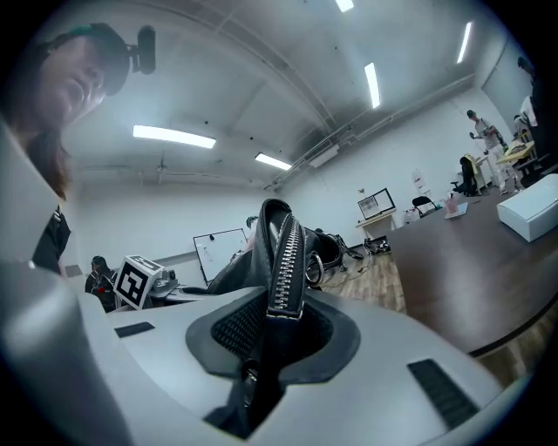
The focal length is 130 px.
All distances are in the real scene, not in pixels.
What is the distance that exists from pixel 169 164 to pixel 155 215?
110.6cm

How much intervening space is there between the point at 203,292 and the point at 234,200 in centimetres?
345.2

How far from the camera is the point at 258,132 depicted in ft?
8.503

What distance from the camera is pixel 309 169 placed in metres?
4.310

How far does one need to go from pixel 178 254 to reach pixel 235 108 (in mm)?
2860

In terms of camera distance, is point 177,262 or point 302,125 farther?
point 302,125

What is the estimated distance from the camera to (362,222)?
9.561ft

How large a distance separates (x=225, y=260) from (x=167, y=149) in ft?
8.199

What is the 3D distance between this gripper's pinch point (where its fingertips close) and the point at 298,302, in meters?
0.037

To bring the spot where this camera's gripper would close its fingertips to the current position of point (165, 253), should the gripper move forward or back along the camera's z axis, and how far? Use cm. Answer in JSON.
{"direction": "forward", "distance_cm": 180.0}

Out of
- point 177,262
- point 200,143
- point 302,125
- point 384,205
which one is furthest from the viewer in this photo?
point 302,125

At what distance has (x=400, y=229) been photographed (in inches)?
34.47

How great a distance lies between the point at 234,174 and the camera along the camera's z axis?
336.6cm

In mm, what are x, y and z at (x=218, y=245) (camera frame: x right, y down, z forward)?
(-1239, 521, 2576)

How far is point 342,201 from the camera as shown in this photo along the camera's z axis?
12.326ft

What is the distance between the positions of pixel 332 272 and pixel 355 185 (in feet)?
8.340

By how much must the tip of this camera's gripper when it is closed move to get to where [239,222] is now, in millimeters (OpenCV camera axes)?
(-991, 7, 3212)

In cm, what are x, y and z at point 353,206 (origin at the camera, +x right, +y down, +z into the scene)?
(222.7, -39.5, 355.0)

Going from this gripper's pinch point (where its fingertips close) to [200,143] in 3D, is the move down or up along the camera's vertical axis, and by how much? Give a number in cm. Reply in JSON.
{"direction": "up", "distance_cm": 121.8}

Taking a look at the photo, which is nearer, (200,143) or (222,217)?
(200,143)

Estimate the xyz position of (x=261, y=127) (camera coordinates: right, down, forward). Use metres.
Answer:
(-0.345, -2.016, 2.499)

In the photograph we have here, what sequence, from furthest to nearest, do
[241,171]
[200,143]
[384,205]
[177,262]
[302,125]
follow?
[241,171], [302,125], [384,205], [177,262], [200,143]

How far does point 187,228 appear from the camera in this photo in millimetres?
2353

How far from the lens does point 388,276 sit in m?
1.446

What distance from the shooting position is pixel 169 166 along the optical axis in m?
2.224

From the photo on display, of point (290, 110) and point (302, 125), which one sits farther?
point (302, 125)

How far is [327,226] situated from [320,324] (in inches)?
172.18
